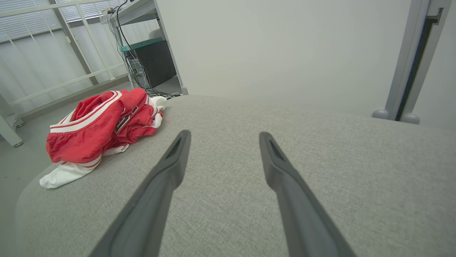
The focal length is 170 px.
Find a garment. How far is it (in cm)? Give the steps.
Location: (99, 129)
Edges: (79, 102), (111, 155)
Apparent span = √((111 - 79)² + (155 - 102)²) = 62 px
Actual span ≈ 12.0 cm
Distance = focal length · actual span / apparent span = 170 · 12.0 / 62 = 32.9 cm
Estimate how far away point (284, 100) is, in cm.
69.3
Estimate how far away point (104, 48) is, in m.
2.474
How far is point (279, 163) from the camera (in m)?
0.081
